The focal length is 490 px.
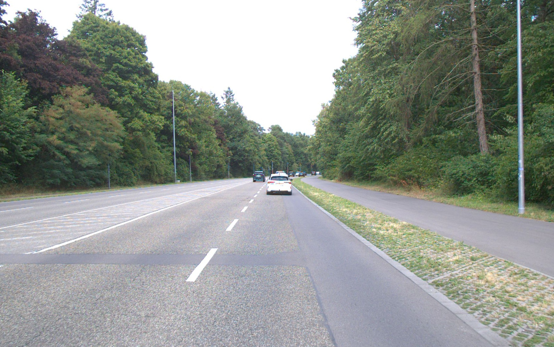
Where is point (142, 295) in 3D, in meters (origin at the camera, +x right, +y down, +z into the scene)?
(-1.69, 1.45, 6.16)

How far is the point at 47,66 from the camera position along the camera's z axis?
3901 centimetres

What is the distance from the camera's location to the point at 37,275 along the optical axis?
727cm

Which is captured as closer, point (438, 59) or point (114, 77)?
point (438, 59)

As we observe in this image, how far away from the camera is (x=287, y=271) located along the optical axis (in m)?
7.84

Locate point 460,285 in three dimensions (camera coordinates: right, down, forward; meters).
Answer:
(2.54, 1.47, 6.75)

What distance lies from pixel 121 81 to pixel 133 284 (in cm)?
5038

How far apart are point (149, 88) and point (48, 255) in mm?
50504

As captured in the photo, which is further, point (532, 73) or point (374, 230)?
point (532, 73)

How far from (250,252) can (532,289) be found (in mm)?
4999

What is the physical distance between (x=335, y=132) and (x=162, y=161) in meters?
28.1

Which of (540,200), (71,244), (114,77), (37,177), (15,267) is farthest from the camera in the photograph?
(114,77)

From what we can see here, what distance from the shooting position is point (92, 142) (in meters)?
46.7

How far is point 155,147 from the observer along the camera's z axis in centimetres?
7241

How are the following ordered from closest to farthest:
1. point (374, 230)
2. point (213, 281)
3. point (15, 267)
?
point (213, 281) → point (15, 267) → point (374, 230)

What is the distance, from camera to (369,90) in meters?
40.9

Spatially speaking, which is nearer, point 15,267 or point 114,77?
point 15,267

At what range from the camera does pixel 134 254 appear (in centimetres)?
931

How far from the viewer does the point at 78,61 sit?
48065 mm

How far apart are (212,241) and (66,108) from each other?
3224 centimetres

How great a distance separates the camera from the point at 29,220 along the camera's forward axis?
15711 mm

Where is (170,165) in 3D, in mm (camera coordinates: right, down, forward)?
(-16822, -1158, 77303)

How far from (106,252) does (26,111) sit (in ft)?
109
